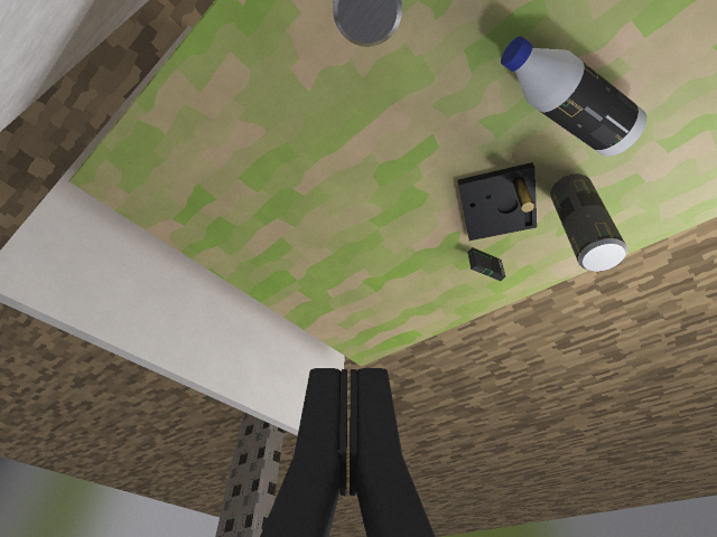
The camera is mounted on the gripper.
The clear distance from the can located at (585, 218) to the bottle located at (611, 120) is 0.050 meters.
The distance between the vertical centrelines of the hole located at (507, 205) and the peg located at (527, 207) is 0.042 meters.
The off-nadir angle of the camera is 47 degrees.
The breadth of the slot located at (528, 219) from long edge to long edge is 0.011 meters.
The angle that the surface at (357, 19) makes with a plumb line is 90 degrees.
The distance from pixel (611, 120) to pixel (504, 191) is 0.157 meters.
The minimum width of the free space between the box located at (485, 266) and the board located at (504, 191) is 0.025 meters.
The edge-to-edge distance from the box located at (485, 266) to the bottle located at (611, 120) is 0.220 meters.
